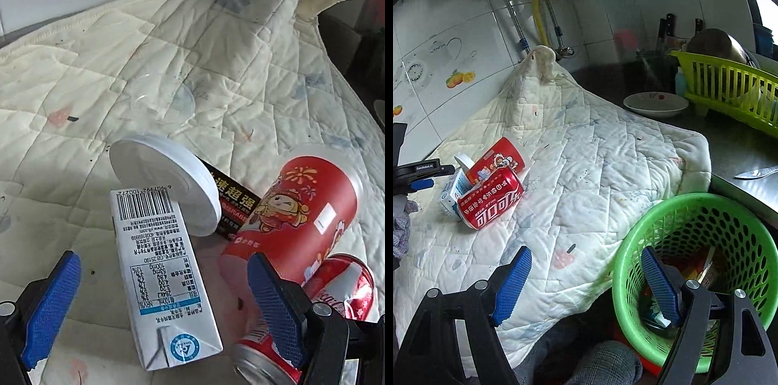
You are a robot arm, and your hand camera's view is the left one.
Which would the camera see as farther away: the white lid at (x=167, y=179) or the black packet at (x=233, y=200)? The black packet.
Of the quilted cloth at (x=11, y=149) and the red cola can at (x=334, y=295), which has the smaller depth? The red cola can.
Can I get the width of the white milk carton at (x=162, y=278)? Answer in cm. Approximately 4.0 cm.
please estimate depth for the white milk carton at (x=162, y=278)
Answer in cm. Approximately 13.4 cm.
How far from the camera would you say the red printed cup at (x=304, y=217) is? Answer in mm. Approximately 150 mm.
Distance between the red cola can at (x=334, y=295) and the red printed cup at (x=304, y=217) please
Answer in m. Approximately 0.057 m.
